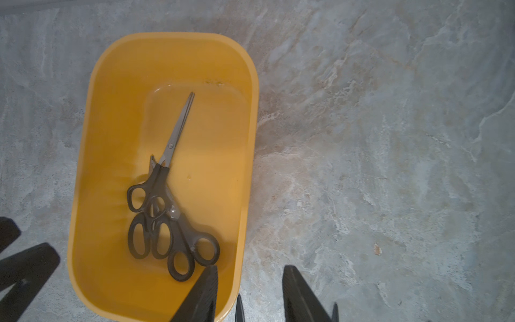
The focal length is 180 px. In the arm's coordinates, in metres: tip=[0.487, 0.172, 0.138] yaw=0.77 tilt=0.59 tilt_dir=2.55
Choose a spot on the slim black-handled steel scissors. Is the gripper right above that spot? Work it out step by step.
Slim black-handled steel scissors: pixel (154, 215)
Spot straight below the gripper: (264, 227)
Gap right in the picture ≈ -0.140 m
Gap up in the picture ≈ 0.011 m
Picture right, in the arm's axes = (cos(yaw), sin(yaw)) = (cos(0.77), sin(0.77)) = (0.718, 0.696)
Picture up, in the arm's axes = (-sin(yaw), cos(yaw)) = (-0.696, 0.718)
Move = gap right × picture right + gap up × picture up = -0.140 × (0.718, 0.696) + 0.011 × (-0.696, 0.718) = (-0.108, -0.090) m
Target = tip + move = (0.487, 0.172) + (-0.108, -0.090) = (0.379, 0.082) m
Length of the move = √((-0.108)² + (-0.090)²) = 0.141 m
Lined up (within 0.02 m)? 0.141 ≥ 0.02, so no
